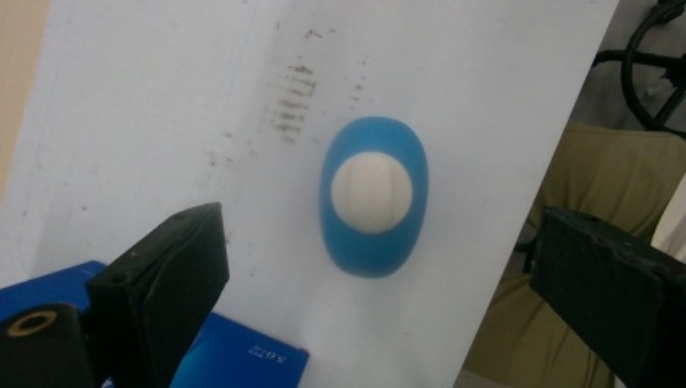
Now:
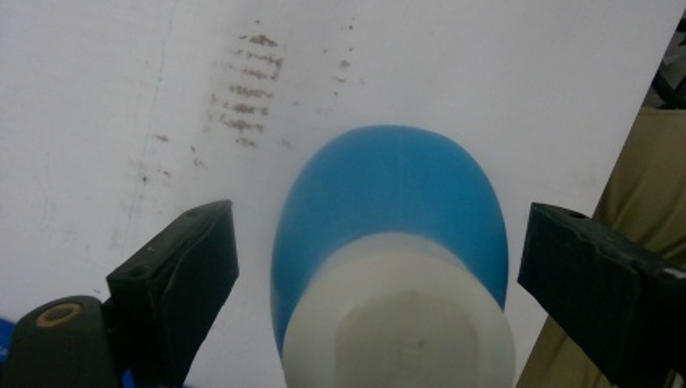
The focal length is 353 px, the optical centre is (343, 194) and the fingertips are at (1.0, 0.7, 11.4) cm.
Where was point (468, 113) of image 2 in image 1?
[444, 123]
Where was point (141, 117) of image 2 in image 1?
[214, 119]
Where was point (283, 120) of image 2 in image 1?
[315, 125]
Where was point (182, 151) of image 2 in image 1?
[241, 144]
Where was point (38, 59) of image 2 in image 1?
[147, 78]
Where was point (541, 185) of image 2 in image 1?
[495, 176]
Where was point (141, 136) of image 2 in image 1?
[213, 133]
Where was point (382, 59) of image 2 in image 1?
[385, 84]
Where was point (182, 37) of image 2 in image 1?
[247, 66]
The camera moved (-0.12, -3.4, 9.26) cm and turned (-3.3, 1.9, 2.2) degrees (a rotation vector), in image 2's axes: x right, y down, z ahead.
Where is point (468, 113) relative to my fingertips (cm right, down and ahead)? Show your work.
Match in image 1: (444, 123)
Lens distortion: small
Corrected for the turn = (444, 123) rotated by (3.3, -1.9, -2.2) degrees = (430, 99)
Disparity in x = 430 − 468 = -38 px
Pixels from centre = 430 − 343 = 87 px
Depth = (focal length × move right − pixels from centre × move ahead) / disparity = (353 × (-0.12) − 87 × 9.26) / (-38) = (-42.36 − 805.62) / (-38) = -847.98 / (-38) = 22.3 cm
Right of the camera = (x − centre x) × depth / focal length = (468 − 343) × 22.3 / 353 = 7.9 cm
Down from the camera = (y − centre y) × depth / focal length = (113 − 194) × 22.3 / 353 = -5.1 cm
Offset = (right, down, depth) − fingertips = (7.9, -5.1, 22.3) − (1.0, 0.7, 11.4) = (6.9, -5.8, 10.9) cm
If I closed now, would that point be between the fingertips? no
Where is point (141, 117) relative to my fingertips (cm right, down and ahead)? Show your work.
Match in image 1: (214, 119)
Lens distortion: small
Corrected for the turn = (214, 119) rotated by (3.3, -1.9, -2.2) degrees = (195, 102)
Disparity in x = 195 − 141 = 54 px
Pixels from centre = 195 − 343 = -148 px
Depth = (focal length × move right − pixels from centre × move ahead) / disparity = (353 × (-0.12) − (-148) × 9.26) / 54 = (-42.36 − (-1370.48)) / 54 = 1328.12 / 54 = 24.6 cm
Right of the camera = (x − centre x) × depth / focal length = (141 − 343) × 24.6 / 353 = -14.1 cm
Down from the camera = (y − centre y) × depth / focal length = (117 − 194) × 24.6 / 353 = -5.4 cm
Offset = (right, down, depth) − fingertips = (-14.1, -5.4, 24.6) − (1.0, 0.7, 11.4) = (-15.1, -6.1, 13.2) cm
If I closed now, would that point be between the fingertips? no
